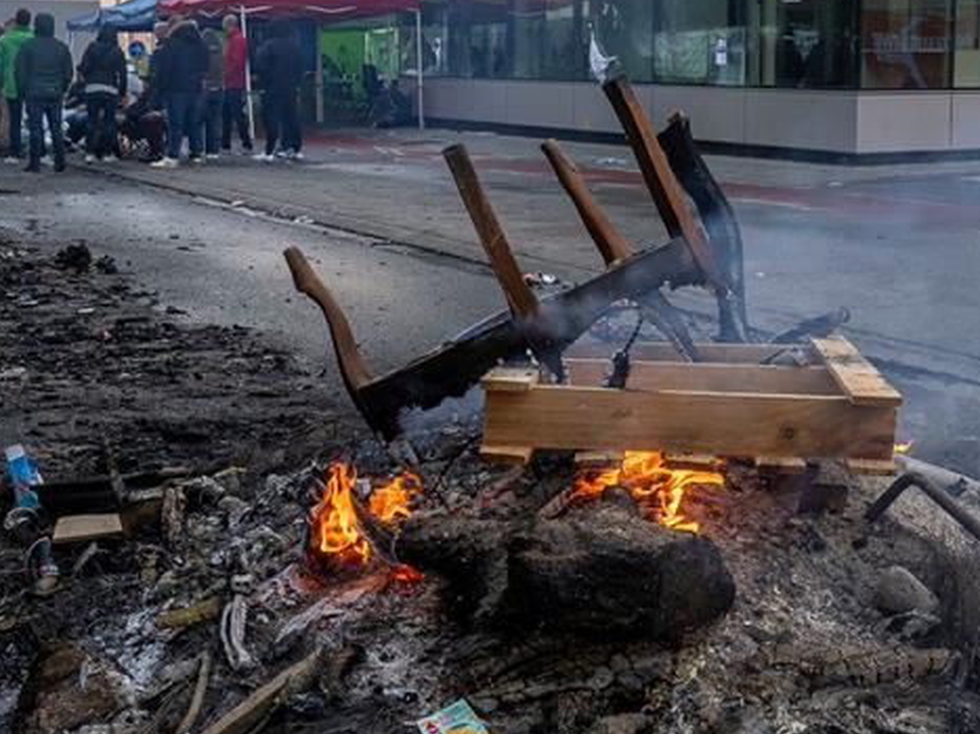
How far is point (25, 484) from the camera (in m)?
4.766
